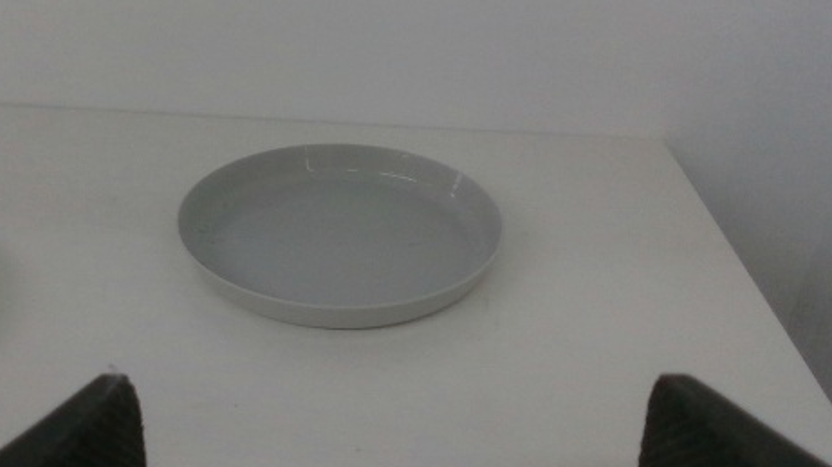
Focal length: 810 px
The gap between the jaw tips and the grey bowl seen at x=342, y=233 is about thirty-six centimetres.
